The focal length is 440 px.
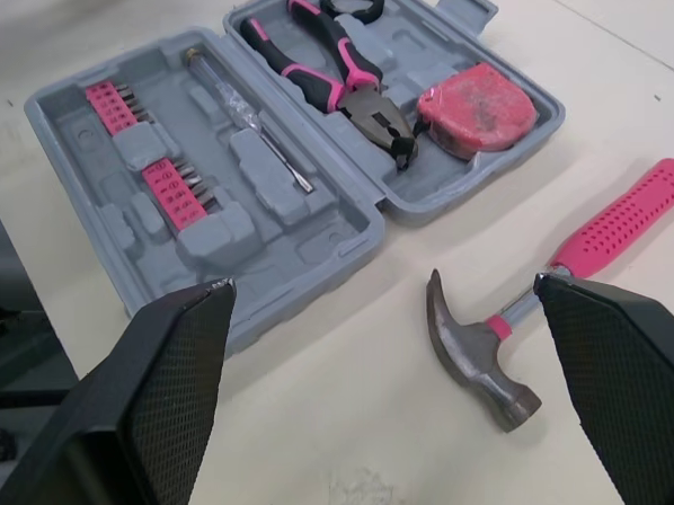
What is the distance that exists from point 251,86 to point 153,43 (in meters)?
0.077

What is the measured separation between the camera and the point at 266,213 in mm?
232

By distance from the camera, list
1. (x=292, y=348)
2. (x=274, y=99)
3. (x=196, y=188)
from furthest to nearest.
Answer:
(x=274, y=99)
(x=196, y=188)
(x=292, y=348)

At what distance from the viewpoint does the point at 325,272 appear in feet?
0.658

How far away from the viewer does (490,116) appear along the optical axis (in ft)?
0.790

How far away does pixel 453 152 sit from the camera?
0.811ft

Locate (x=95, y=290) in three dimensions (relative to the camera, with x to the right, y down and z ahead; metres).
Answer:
(-0.122, 0.019, 0.225)

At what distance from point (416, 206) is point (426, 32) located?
0.148m

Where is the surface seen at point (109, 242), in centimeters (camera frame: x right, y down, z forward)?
(-10.6, -0.4, 20.9)

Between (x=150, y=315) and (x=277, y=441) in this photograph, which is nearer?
(x=150, y=315)

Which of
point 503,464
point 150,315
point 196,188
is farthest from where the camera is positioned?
point 196,188

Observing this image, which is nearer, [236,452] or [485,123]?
[236,452]

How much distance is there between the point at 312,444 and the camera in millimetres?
188

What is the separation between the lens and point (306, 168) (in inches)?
9.22

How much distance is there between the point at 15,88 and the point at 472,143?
0.307 metres

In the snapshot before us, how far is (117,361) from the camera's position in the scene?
0.210ft

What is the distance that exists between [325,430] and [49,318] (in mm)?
146

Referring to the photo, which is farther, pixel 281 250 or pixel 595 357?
pixel 281 250

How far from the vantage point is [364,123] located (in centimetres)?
24.7

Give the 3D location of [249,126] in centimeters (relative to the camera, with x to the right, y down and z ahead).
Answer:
(-4.9, -7.1, 25.2)

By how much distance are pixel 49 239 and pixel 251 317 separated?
13.5 centimetres

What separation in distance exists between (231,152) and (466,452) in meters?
0.189

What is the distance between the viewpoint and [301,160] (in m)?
0.236
